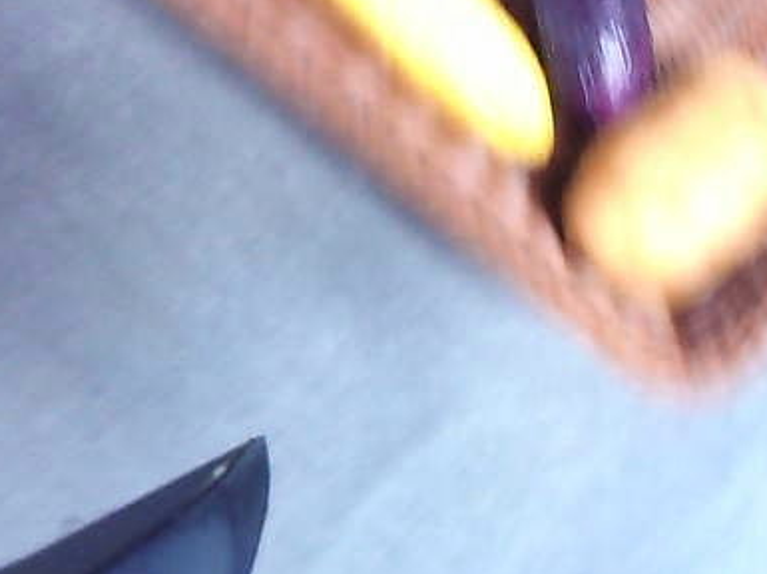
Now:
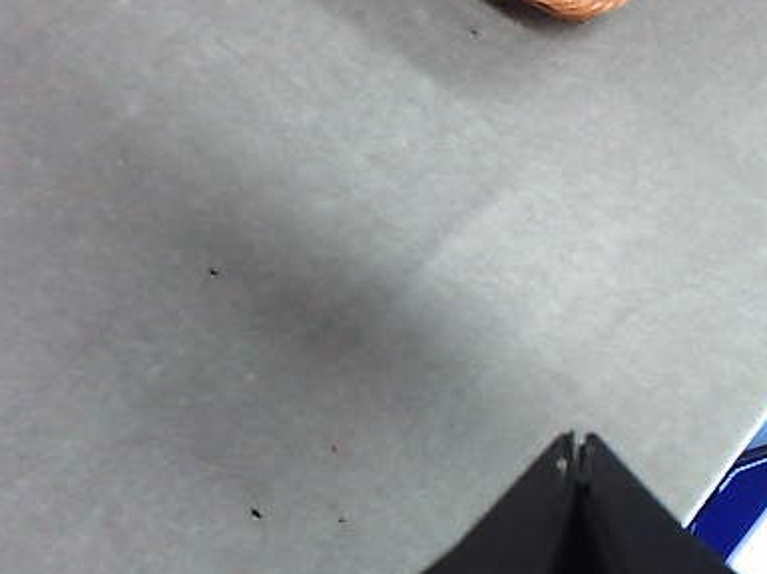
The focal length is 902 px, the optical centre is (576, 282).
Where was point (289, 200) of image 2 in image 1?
[164, 425]
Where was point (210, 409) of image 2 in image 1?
out of view
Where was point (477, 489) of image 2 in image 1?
out of view
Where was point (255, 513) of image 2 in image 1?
out of view
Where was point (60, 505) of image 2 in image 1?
out of view
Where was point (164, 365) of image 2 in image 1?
out of view
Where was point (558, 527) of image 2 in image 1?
on the gripper
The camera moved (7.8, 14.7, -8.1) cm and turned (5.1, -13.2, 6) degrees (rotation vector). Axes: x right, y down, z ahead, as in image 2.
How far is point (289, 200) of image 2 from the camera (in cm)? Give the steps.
Match in image 1: (164, 425)
Lens distortion: small
With the camera's turn undone = (164, 425) rotated by (-5.1, 13.2, -6) degrees = (409, 525)
Shift in y = 525 − 200 = 325 px
Pixels from centre = 525 − 282 = 243 px
Depth = (focal length × move down − pixels from centre × move ahead) / shift = (902 × 14.7 − 243 × (-8.1)) / 325 = (13259.4 − (-1968.3)) / 325 = 15227.7 / 325 = 46.9 cm
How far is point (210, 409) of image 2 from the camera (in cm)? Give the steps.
Match in image 1: out of view, so can't triangulate
Depth ≈ 43.0 cm
